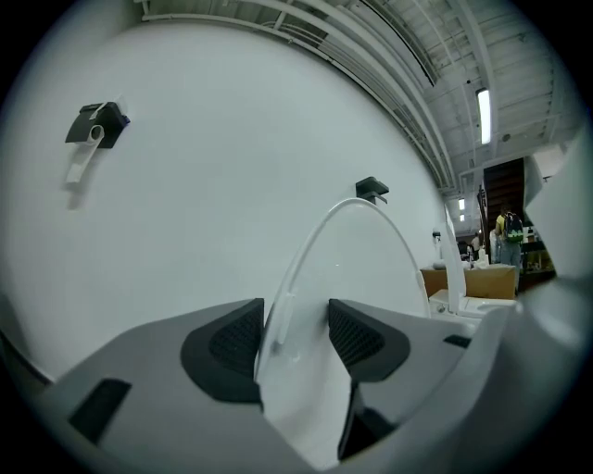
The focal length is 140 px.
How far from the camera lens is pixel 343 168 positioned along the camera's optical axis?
1.968 feet

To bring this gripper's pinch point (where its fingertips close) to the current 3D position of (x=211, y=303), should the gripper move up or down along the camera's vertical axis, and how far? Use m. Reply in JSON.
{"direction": "down", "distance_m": 0.120}

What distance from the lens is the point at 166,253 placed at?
26.2 centimetres

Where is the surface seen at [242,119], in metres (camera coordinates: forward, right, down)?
(0.391, -0.183, -0.396)

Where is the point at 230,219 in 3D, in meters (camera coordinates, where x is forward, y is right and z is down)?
(0.346, -0.169, -0.035)

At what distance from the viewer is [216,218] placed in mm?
329

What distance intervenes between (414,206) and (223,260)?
1.548 meters

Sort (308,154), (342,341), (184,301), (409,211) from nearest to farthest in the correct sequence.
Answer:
1. (342,341)
2. (184,301)
3. (308,154)
4. (409,211)

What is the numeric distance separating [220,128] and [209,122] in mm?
45

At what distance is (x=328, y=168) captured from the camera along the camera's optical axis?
0.549 metres

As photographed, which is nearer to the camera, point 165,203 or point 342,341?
point 342,341

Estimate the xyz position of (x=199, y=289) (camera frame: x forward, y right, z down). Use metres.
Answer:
(0.288, -0.230, 0.136)

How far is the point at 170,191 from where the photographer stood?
278mm

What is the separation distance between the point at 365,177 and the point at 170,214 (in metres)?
0.844

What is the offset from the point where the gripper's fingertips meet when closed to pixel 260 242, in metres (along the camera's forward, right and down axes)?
(0.267, -0.101, -0.029)

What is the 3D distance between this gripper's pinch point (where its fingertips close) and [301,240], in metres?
0.331

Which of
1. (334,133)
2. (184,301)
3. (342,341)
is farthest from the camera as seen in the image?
(334,133)

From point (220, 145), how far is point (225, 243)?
0.964 feet

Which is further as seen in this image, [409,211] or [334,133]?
[409,211]

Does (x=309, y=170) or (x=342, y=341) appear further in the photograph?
(x=309, y=170)

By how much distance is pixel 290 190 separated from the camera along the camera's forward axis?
445mm

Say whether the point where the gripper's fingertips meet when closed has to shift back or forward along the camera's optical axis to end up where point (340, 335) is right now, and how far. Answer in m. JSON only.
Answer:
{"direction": "back", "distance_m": 0.036}

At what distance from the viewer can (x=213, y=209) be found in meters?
0.328

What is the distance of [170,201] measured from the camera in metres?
0.277

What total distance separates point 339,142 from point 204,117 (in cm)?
60.8

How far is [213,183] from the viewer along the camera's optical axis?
0.334m

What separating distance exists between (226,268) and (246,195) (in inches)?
7.93
